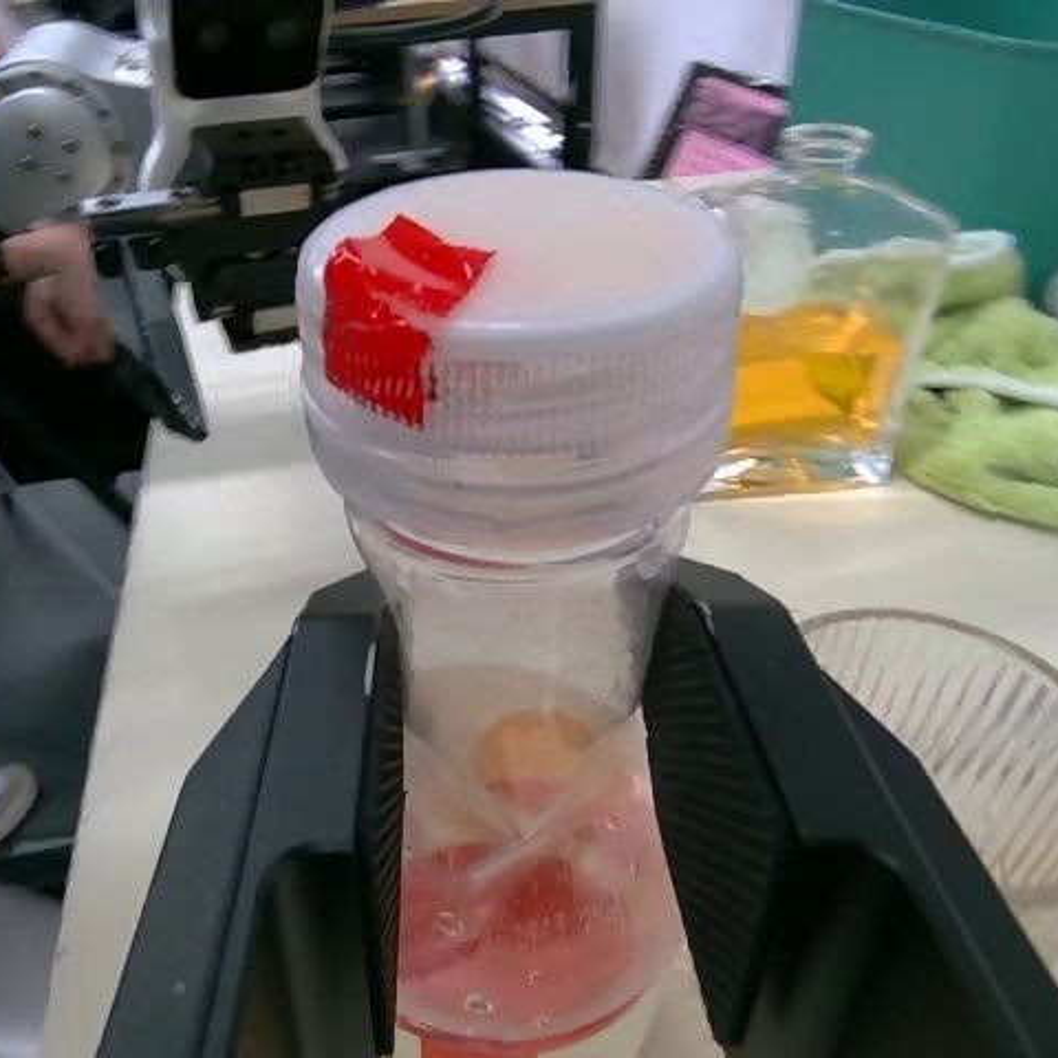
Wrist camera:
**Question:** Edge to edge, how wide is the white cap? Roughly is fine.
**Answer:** approximately 3 cm

